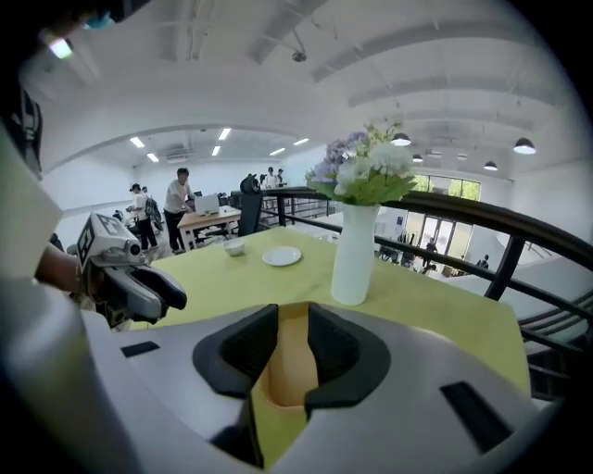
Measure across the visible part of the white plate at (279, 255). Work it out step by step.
True span: about 15.3 cm
Edge pixels: (262, 256), (300, 256)
Span in pixels = 300 - 262 = 38 px
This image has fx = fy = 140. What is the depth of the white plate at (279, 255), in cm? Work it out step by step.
Depth = focal length * true span / span in pixels = 140 * 15.3 / 38 = 56.4 cm
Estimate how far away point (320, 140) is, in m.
3.010
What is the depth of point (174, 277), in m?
0.416
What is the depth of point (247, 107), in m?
1.855
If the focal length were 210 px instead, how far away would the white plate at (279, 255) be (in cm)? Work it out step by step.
Depth = focal length * true span / span in pixels = 210 * 15.3 / 38 = 84.6 cm
